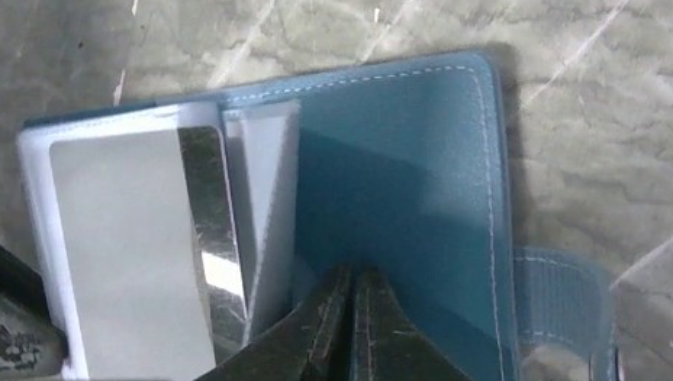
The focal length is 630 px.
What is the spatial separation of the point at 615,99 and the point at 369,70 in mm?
54

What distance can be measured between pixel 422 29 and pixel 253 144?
0.05 m

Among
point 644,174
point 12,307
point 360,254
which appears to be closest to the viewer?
point 644,174

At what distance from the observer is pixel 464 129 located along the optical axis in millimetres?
134

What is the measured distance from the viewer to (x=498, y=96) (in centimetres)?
13.0

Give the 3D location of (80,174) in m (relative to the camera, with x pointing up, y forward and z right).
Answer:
(0.004, 0.174, -0.068)

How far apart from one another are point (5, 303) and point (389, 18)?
0.425ft

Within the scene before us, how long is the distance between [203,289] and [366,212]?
0.160ft

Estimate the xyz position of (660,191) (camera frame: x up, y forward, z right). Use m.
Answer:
(0.000, 0.117, 0.062)

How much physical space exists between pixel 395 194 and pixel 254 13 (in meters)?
0.06

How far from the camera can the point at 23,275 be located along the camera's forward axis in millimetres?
193

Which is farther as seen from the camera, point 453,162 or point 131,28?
point 131,28

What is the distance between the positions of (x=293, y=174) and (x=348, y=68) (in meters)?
0.03

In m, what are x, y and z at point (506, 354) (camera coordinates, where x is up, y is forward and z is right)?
(-0.036, 0.137, 0.038)

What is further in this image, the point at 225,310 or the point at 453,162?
the point at 225,310

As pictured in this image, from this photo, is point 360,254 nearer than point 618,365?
No

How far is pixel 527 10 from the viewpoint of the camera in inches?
4.92

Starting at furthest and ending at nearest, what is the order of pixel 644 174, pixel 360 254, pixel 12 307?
pixel 12 307
pixel 360 254
pixel 644 174

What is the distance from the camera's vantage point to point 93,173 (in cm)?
17.2

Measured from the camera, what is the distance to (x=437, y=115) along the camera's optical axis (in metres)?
0.14

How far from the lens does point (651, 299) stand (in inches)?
4.74

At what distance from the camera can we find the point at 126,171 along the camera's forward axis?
169mm

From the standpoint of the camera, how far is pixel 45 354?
0.18 metres
